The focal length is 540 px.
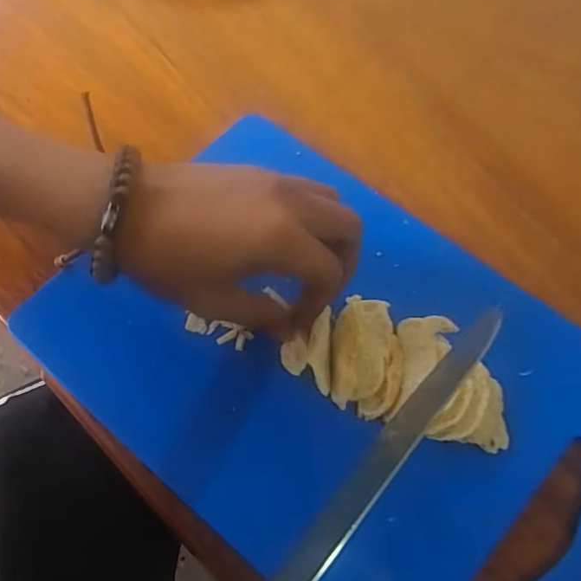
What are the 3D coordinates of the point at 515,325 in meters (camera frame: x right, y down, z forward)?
(0.129, 0.025, 0.363)

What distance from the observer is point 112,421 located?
0.971ft

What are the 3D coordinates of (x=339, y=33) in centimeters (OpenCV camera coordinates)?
(3.1, -20.2, 49.6)

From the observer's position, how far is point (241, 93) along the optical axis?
0.440m

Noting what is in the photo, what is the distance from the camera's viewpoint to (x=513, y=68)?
1.598ft

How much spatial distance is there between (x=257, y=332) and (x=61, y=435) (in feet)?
0.726

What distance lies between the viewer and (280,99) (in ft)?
1.466

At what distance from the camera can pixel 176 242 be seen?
25.7cm

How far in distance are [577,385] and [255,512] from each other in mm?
204

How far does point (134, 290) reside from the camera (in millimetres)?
335

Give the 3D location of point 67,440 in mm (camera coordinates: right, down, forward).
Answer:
(-192, 129, 426)

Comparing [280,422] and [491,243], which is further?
[491,243]

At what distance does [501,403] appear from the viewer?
1.090 ft

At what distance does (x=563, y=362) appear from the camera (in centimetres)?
36.0

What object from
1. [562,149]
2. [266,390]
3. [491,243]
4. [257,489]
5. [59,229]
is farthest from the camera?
[562,149]

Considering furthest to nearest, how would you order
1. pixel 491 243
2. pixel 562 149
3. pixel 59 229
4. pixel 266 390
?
1. pixel 562 149
2. pixel 491 243
3. pixel 266 390
4. pixel 59 229

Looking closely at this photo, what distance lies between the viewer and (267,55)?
46.9cm

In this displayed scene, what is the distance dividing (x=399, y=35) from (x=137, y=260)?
1.107 ft

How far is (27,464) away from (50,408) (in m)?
0.054

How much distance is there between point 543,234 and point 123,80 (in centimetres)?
31.9

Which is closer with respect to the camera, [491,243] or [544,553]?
[544,553]

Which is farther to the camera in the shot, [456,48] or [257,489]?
[456,48]

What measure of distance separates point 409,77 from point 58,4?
0.291m
